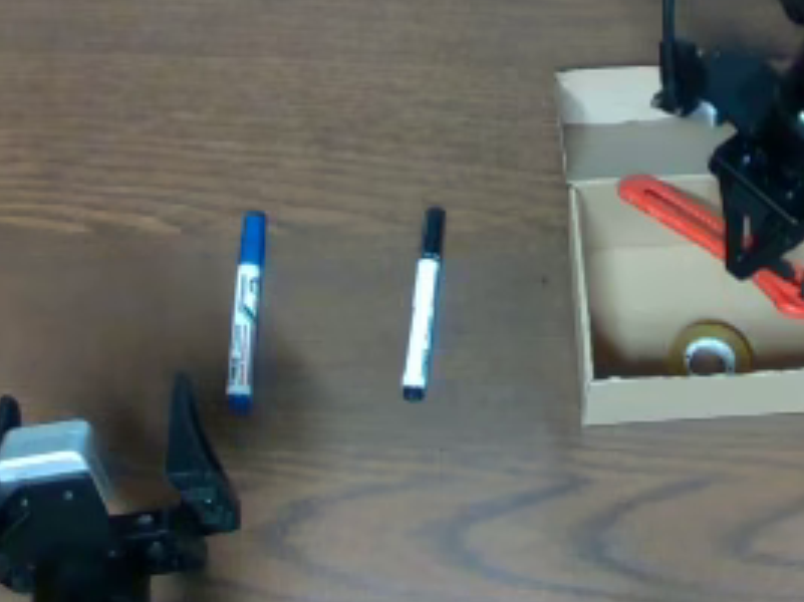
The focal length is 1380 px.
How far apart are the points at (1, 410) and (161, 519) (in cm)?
12.0
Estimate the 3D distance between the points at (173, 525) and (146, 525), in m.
0.01
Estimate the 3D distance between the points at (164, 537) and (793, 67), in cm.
40.6
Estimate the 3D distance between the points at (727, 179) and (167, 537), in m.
0.35
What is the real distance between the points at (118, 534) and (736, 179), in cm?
37.0
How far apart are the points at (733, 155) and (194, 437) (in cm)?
32.5
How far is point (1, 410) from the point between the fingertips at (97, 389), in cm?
5.0
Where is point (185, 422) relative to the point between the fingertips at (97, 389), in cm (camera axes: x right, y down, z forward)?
5.7, 1.6, -3.3
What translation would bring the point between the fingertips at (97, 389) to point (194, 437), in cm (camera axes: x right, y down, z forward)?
6.4, 2.3, -4.2
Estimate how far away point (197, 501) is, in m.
0.71
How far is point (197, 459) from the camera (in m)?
0.70
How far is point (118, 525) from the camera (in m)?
0.69
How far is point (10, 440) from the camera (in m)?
0.74
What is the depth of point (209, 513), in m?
0.72
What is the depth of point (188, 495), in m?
0.71
